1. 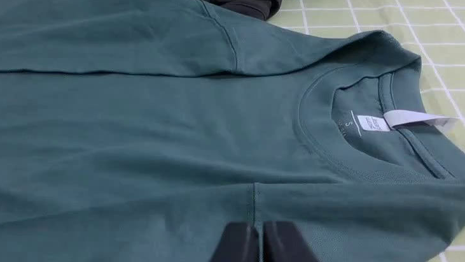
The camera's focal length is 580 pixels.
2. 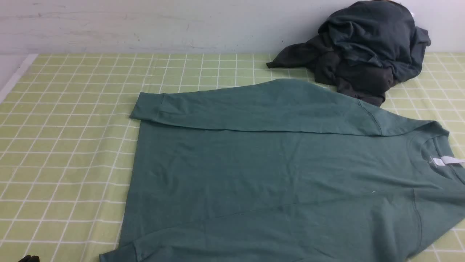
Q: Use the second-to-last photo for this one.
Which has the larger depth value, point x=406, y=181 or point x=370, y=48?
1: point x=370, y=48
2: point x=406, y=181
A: 1
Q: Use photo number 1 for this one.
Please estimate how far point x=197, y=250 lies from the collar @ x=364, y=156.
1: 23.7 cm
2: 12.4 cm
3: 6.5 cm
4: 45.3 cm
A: 2
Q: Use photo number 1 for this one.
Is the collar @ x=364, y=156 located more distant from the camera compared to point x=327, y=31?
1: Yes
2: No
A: 2
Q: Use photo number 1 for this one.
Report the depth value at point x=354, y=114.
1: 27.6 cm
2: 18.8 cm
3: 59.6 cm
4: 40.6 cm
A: 4
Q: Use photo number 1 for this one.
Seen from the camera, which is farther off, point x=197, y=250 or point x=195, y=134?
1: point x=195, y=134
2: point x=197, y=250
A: 1
